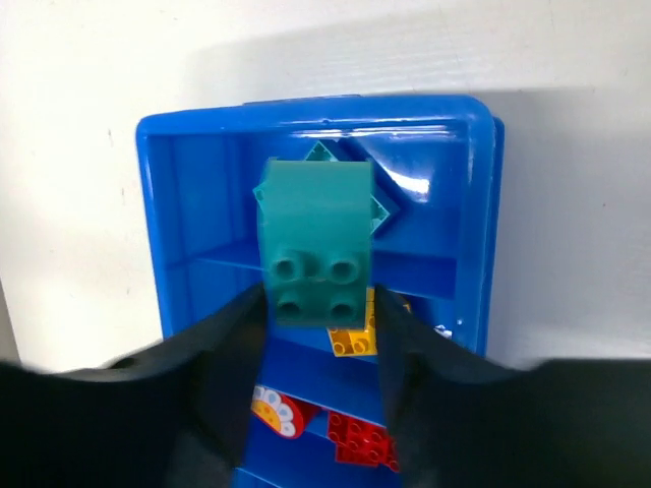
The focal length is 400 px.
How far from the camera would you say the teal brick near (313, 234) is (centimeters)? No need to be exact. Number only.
12
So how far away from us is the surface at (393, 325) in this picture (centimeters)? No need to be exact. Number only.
10
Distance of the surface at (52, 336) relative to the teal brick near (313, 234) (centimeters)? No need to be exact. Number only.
56
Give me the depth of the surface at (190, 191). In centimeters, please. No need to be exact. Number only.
26
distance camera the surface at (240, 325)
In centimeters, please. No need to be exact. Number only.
11
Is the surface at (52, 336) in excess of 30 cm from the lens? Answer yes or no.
Yes
